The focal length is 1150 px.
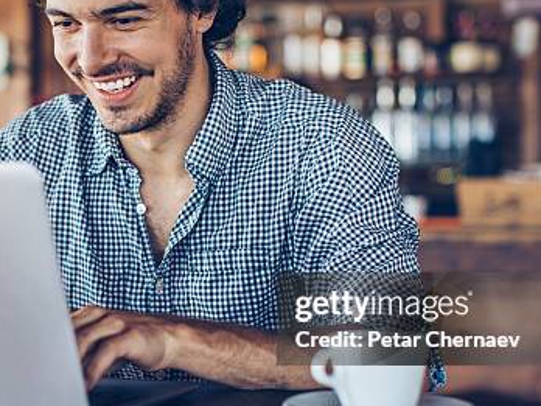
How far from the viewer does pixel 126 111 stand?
1783mm

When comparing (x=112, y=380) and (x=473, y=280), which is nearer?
(x=112, y=380)

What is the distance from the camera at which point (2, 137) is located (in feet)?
6.56

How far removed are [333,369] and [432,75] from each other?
14.3 ft

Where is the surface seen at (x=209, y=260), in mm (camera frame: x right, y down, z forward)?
(-95, 89, 1775)

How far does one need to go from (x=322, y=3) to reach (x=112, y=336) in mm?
4641

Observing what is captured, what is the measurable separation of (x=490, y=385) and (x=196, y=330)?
1877 millimetres

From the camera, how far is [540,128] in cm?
567

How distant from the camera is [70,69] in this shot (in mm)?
1825

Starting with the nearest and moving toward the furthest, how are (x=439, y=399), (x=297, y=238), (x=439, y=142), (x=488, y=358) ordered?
(x=439, y=399), (x=297, y=238), (x=488, y=358), (x=439, y=142)

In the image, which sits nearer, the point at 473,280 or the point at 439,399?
the point at 439,399

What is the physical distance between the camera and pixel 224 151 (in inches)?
71.9

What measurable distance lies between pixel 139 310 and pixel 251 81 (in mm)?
451

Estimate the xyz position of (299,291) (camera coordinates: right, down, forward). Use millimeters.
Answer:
(44, 136, 1776)

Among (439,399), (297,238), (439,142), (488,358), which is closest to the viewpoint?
(439,399)

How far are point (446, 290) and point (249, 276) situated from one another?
178 centimetres

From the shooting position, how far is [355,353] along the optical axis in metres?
1.23

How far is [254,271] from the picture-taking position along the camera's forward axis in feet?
5.85

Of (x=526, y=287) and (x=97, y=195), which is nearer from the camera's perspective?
(x=97, y=195)

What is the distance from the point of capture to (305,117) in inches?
73.3

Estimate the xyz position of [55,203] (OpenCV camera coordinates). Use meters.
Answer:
(-0.36, 0.00, 1.89)

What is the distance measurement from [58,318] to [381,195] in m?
0.80

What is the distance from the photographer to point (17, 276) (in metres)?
1.07
